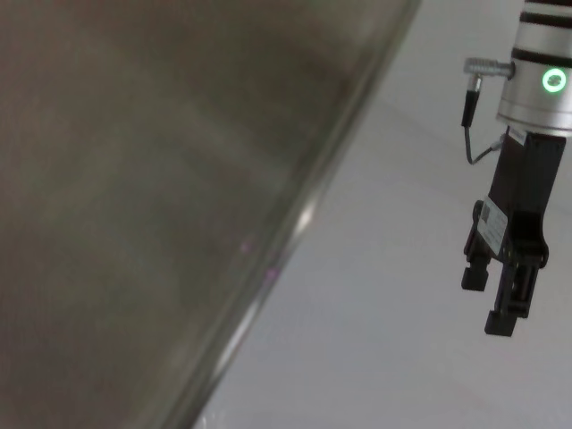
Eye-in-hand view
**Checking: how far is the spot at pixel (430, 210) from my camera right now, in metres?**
0.646

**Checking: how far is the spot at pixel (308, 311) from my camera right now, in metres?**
0.610

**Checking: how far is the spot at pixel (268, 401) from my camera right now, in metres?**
0.595

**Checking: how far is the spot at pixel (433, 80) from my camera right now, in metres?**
0.656

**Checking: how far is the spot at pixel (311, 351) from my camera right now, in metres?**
0.604

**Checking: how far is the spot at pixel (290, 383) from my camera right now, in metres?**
0.599

